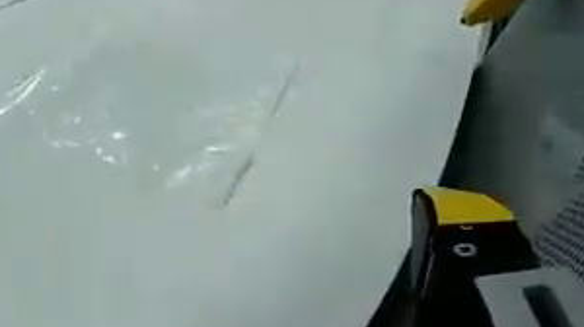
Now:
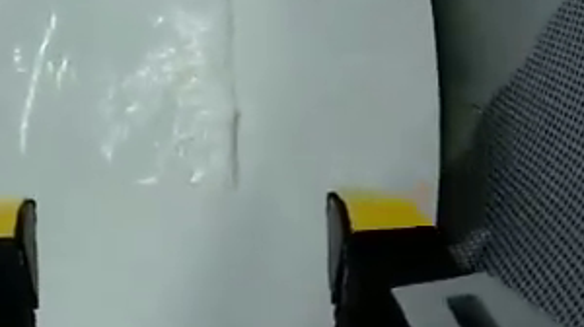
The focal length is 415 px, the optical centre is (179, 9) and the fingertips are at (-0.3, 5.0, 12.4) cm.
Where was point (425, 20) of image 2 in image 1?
[444, 136]
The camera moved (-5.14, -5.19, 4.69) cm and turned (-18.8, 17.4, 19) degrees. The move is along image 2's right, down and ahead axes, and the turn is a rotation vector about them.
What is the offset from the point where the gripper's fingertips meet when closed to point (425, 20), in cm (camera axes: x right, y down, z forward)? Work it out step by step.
In image 1: (444, 136)
Lens distortion: too large to triangulate
Depth by eye ≈ 24.2 cm
Right of the camera ≈ 16.4 cm
Down from the camera ≈ 0.7 cm
From the fingertips = (right, down, depth) - fingertips = (16.4, 0.7, 24.2) - (-0.3, 5.0, 12.4) = (16.7, -4.3, 11.8) cm
Between the fingers? no
